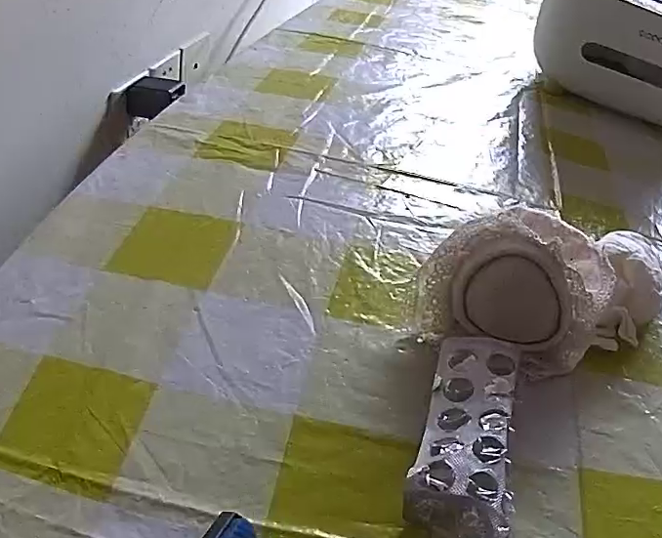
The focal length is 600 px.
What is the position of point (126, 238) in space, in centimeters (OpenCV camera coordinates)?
(-10.8, -1.8, 30.3)

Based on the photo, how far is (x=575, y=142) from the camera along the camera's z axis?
46.1cm

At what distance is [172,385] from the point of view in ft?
0.764

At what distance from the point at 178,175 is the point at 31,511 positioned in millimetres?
218

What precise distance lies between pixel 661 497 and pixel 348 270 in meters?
0.179

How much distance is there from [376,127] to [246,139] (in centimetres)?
9.5

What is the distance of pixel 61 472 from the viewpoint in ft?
0.646

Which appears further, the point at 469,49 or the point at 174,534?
the point at 469,49

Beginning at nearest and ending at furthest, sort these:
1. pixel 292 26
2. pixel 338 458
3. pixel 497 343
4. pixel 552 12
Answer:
1. pixel 338 458
2. pixel 497 343
3. pixel 552 12
4. pixel 292 26

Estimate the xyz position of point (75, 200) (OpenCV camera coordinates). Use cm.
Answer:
(-14.9, -4.3, 32.6)

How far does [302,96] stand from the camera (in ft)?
1.498

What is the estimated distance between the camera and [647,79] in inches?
19.02

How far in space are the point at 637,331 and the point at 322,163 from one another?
0.213 m

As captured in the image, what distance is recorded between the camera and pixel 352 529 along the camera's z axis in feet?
0.622

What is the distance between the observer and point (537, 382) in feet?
0.817

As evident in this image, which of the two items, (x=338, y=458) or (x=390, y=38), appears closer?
(x=338, y=458)

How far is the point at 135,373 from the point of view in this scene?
0.774ft

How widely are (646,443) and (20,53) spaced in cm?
60.4

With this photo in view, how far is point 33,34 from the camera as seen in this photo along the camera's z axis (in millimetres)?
516

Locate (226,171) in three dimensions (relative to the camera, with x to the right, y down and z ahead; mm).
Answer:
(-65, -59, 360)

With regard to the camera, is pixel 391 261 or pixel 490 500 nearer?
pixel 490 500

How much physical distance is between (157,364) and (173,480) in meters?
0.056

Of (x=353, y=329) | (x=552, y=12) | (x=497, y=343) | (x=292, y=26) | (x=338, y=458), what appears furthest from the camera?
(x=292, y=26)
